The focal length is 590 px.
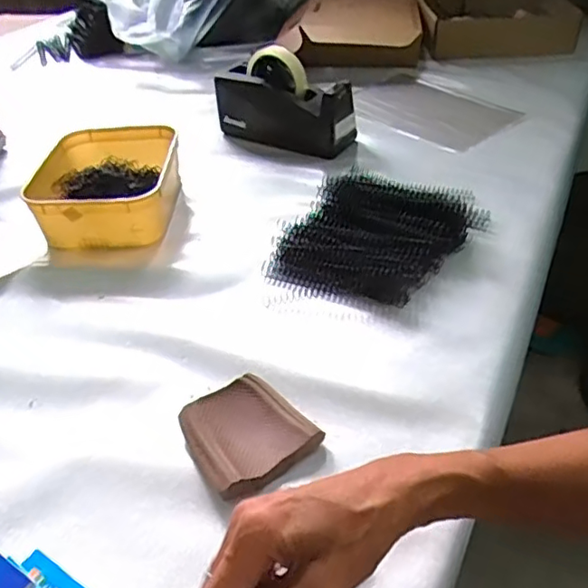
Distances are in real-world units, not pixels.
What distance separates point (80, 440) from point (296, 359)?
0.622 ft

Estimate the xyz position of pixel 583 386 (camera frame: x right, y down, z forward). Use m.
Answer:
(0.813, 0.260, 1.654)

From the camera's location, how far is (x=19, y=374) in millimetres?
539

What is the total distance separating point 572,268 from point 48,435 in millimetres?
1431

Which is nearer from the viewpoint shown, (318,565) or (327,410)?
(318,565)

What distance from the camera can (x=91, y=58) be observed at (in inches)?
50.46

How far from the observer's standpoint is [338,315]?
582 mm

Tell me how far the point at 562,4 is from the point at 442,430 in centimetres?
115.6

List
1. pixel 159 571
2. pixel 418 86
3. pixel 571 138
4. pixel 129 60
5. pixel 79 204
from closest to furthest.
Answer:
pixel 159 571
pixel 79 204
pixel 571 138
pixel 418 86
pixel 129 60

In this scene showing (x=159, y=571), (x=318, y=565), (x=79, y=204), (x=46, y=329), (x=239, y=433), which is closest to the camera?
(x=318, y=565)

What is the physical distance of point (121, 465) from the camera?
45.2cm

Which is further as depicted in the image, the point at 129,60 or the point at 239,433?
the point at 129,60

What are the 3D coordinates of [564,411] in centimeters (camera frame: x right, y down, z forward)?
(74.0, 32.0, 161.0)

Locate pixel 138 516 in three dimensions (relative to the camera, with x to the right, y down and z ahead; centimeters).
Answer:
(-11.0, 15.8, 41.7)

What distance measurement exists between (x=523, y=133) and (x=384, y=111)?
218 mm

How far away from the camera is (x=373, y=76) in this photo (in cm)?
110.9

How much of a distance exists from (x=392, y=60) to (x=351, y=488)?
3.124 ft

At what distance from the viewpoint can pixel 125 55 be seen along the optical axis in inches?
49.24

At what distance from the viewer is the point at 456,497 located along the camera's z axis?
297mm

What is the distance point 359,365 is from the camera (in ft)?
1.686

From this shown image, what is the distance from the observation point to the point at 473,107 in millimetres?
969

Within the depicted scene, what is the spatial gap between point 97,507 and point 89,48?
44.83 inches

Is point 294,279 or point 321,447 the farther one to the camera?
point 294,279
